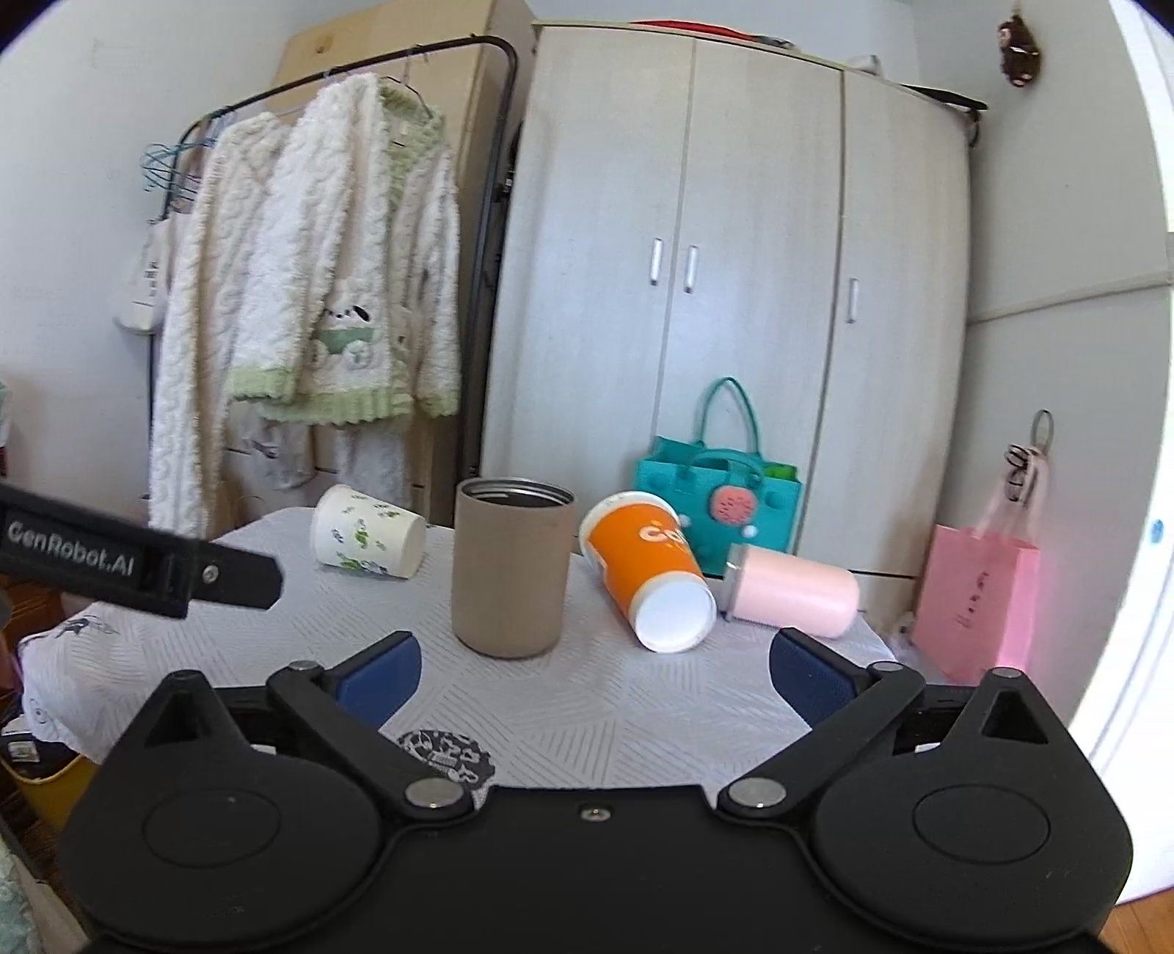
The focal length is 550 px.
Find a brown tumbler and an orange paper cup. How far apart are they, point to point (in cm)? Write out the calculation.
Brown tumbler: at (515, 528), depth ~ 30.5 cm
Orange paper cup: at (633, 541), depth ~ 40.3 cm
Difference in the image plane ~ 7.5 cm
Depth difference = 40.3 - 30.5 = 9.8 cm
Distance = sqrt(difference in the image plane**2 + depth difference**2) = sqrt(7.5**2 + 9.8**2) = 12.3 cm
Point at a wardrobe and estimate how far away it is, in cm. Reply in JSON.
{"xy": [760, 216], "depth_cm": 97.5}
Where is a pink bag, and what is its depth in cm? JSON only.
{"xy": [976, 610], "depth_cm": 77.0}
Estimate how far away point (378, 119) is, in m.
0.691
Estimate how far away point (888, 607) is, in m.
1.168
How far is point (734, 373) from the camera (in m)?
1.059
